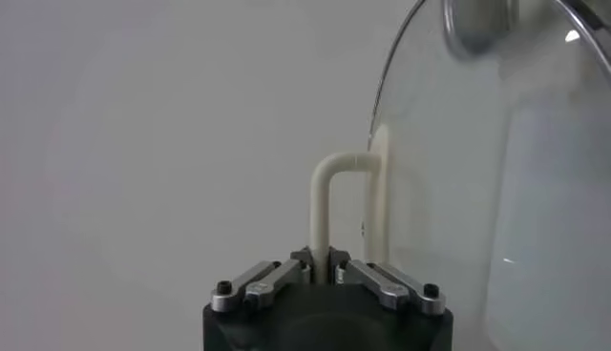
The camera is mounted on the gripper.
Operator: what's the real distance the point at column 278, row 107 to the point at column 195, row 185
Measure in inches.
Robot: I'd say 8.9 in.
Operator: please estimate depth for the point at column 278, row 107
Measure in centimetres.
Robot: The depth is 60.9 cm.
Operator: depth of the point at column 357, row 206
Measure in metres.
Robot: Its depth is about 0.615 m.
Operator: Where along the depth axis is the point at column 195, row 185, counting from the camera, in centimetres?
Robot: It's roughly 62.2 cm from the lens.
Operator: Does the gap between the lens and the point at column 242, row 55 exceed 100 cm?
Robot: no
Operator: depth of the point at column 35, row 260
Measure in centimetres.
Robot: Maybe 64.0 cm.
